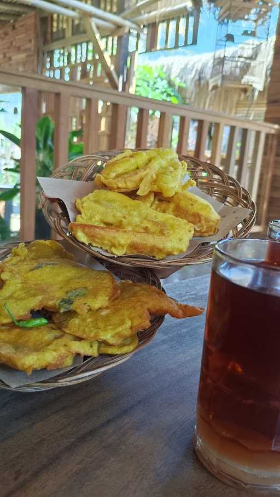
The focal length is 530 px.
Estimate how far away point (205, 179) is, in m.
0.632
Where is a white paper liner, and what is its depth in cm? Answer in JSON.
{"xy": [89, 186], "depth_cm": 57.2}
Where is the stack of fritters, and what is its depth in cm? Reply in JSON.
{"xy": [144, 206], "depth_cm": 51.0}
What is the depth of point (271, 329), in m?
0.307
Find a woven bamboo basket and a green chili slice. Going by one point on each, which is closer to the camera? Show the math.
Woven bamboo basket: pixel (196, 172), depth ≈ 63.8 cm
Green chili slice: pixel (27, 321), depth ≈ 38.0 cm
Comparison: 38.0 < 63.8
Closer to the camera: green chili slice
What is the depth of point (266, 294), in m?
0.306
